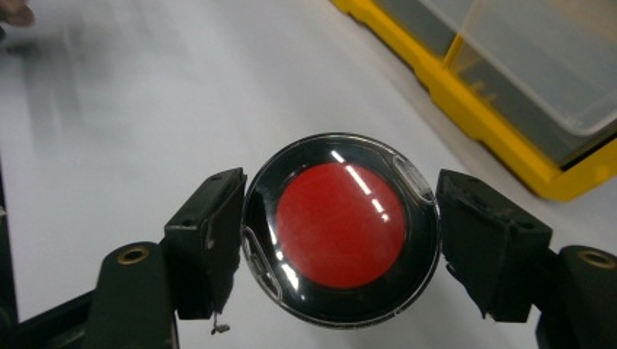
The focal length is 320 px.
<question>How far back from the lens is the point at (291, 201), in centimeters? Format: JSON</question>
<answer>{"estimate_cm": 8.2}</answer>
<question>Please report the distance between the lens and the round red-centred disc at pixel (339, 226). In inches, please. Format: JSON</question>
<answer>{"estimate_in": 3.1}</answer>
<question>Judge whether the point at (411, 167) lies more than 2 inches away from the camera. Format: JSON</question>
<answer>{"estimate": true}</answer>
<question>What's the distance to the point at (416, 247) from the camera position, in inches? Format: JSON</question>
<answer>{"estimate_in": 3.0}</answer>
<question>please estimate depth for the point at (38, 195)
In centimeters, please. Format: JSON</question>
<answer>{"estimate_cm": 22.9}</answer>
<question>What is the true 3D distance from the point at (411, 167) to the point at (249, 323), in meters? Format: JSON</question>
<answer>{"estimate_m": 0.154}</answer>
